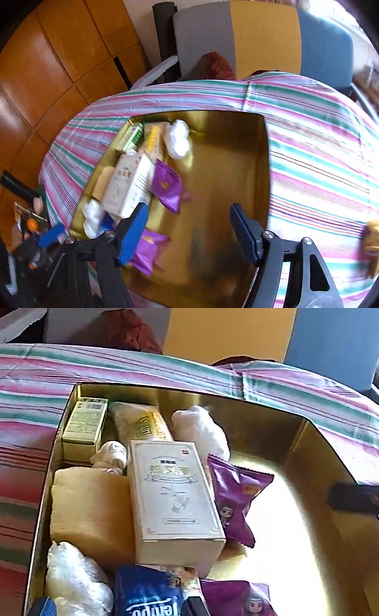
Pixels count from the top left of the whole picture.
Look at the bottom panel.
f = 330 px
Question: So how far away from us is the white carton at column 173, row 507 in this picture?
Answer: 20.5 cm

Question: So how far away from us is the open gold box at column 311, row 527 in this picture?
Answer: 31.4 cm

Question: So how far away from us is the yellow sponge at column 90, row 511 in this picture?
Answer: 20.4 cm

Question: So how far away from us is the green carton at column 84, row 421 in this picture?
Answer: 28.8 cm

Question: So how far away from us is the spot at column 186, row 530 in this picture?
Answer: 19.2 cm

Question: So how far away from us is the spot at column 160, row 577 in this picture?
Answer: 18.7 cm

